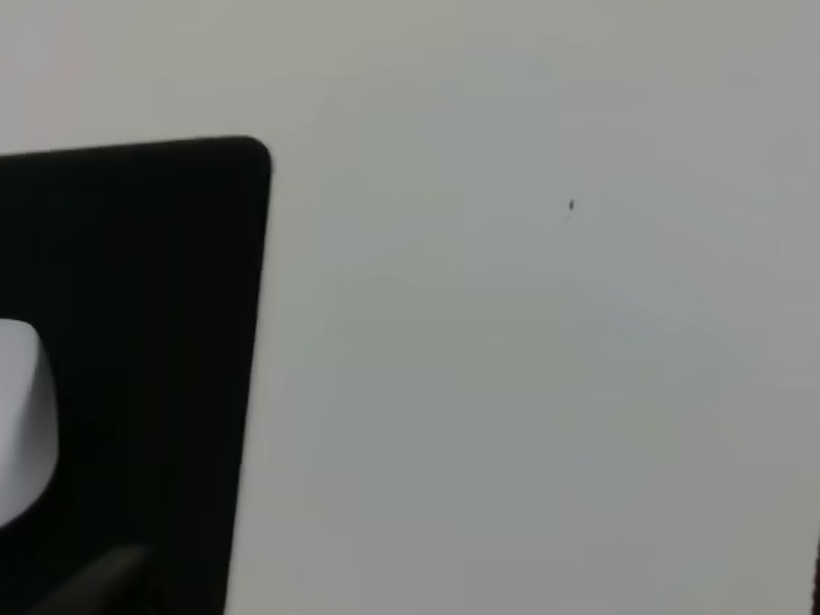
Estimate the distance from the camera to the mouse. Report lengths in centimeters. Use a full sentence.
Answer:
The distance between the lens and the mouse is 39.1 cm.
The mouse: left or right of the hand? Use a full sentence.
Answer:
Compared with the jaws, the mouse is off to the left.
